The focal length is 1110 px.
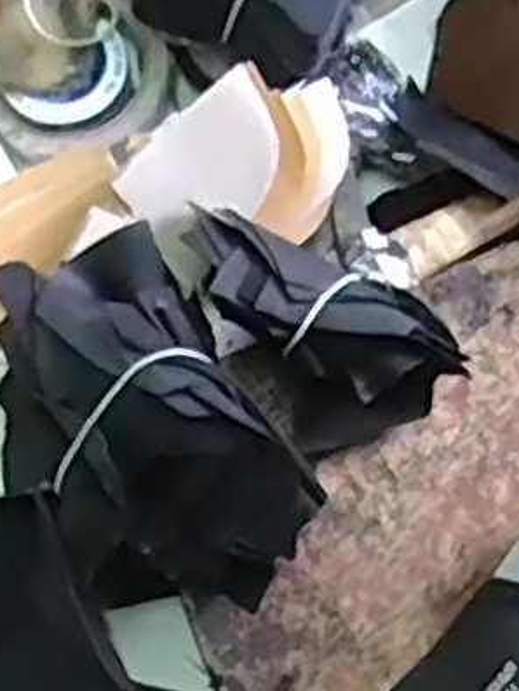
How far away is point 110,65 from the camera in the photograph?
591 millimetres

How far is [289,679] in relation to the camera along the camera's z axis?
49.1 cm

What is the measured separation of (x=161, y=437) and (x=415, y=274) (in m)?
0.155

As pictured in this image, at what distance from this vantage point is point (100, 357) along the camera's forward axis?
1.533 ft

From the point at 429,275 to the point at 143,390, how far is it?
158 millimetres

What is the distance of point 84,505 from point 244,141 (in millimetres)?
184

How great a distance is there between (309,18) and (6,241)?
0.182 meters

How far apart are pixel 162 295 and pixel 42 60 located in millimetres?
170

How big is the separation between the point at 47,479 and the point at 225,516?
3.16 inches

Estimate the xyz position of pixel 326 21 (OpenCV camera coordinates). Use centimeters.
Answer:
(3.3, -15.6, 54.4)

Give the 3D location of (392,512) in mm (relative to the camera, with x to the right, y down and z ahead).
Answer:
(62, 78, 509)

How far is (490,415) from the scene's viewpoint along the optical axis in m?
0.521

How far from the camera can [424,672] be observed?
1.555 feet

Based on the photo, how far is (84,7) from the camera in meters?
0.595

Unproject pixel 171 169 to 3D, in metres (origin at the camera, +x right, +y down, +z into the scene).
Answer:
(-0.041, -0.081, 0.523)

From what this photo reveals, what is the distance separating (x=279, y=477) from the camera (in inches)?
18.42

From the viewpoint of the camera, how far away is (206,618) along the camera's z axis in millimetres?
501

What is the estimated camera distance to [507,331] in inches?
20.96
